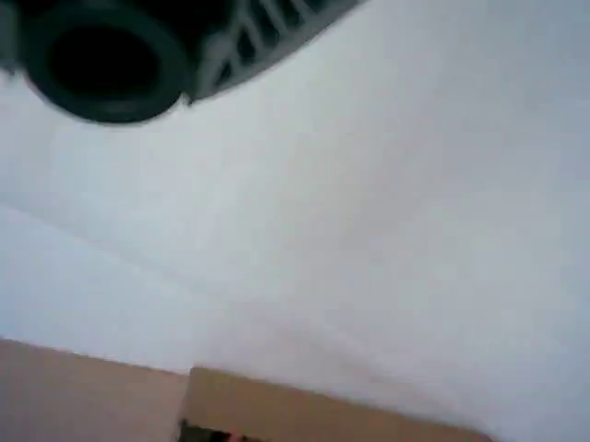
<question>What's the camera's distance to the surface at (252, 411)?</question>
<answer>0.325 metres</answer>
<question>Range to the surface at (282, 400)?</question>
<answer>0.330 metres</answer>
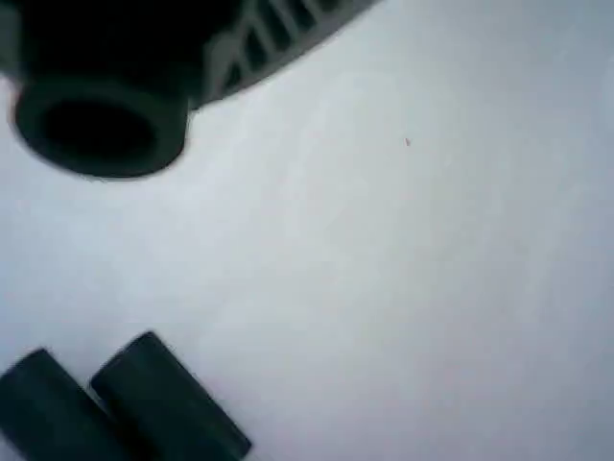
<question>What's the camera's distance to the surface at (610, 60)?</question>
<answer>0.231 metres</answer>
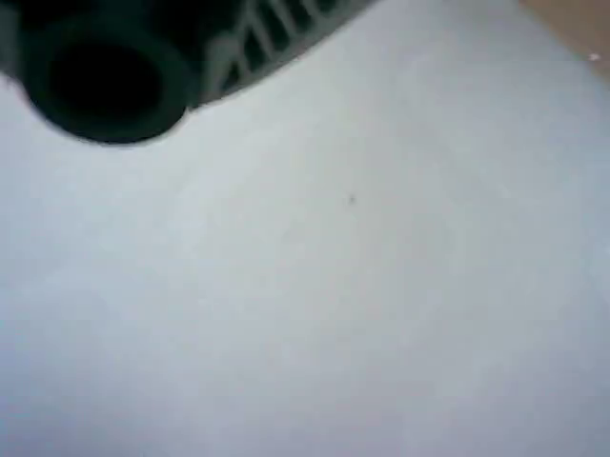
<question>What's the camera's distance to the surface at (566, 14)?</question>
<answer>0.173 metres</answer>
